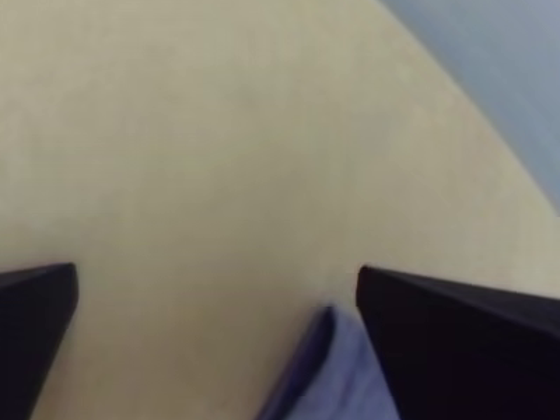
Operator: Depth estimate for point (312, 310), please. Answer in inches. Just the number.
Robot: 5.7
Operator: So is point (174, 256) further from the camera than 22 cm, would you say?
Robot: No.
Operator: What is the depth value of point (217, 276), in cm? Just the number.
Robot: 13.2
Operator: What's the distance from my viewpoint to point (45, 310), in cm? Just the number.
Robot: 9.1
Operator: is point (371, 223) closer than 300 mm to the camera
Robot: Yes.
